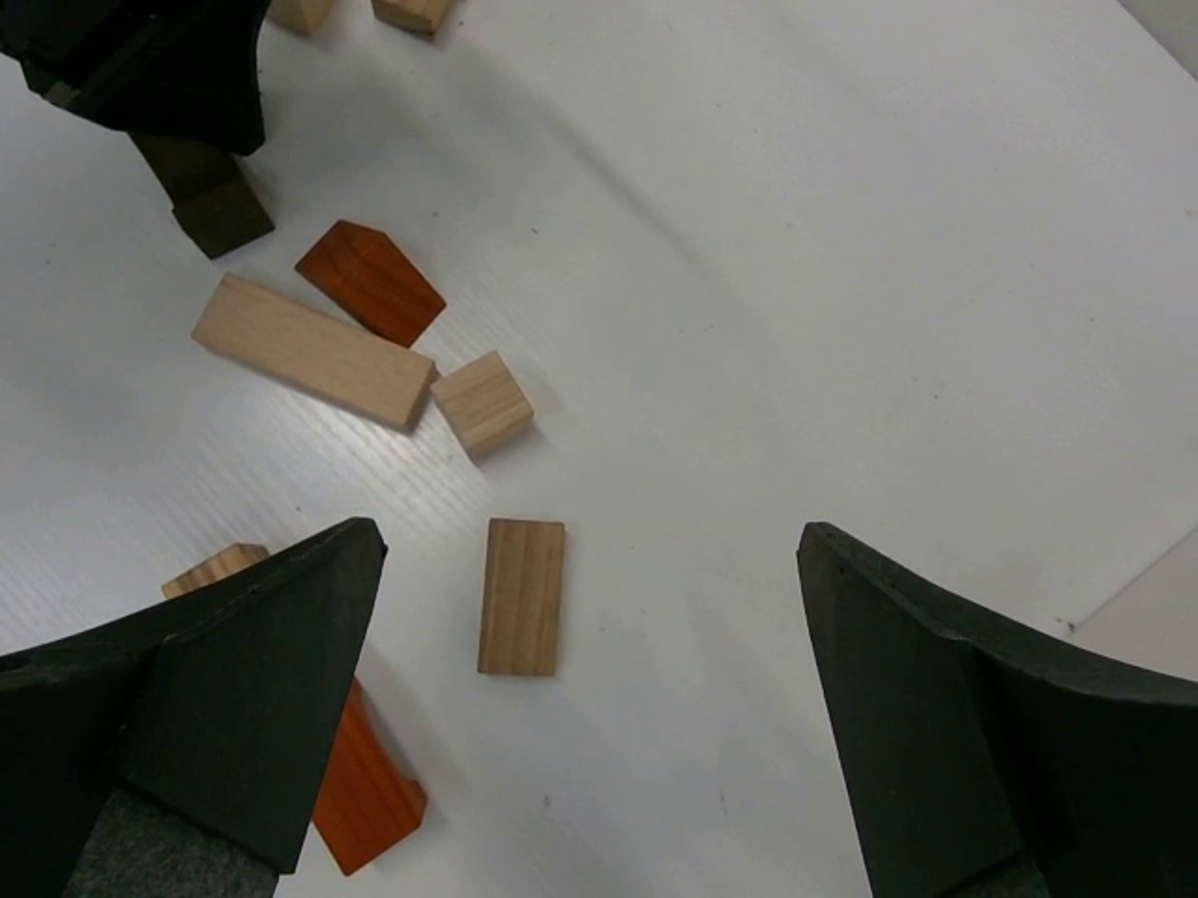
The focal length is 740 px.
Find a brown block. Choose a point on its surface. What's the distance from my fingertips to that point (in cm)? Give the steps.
Where the fingertips would meet: pixel (586, 538), depth ≈ 14.9 cm
Brown block: pixel (356, 262), depth ≈ 28.1 cm
Ahead = object depth - fingertip depth = 28.1 - 14.9 = 13.2 cm
Right of the fingertips ≈ -9.4 cm
Down from the fingertips ≈ -8.9 cm
Straight-line distance = sqrt(ahead^2 + right^2 + down^2) = sqrt(13.2^2 + (-9.4)^2 + (-8.9)^2) = 18.5 cm
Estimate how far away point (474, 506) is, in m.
0.302
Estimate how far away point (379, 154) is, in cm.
31.9
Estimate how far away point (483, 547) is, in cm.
30.0
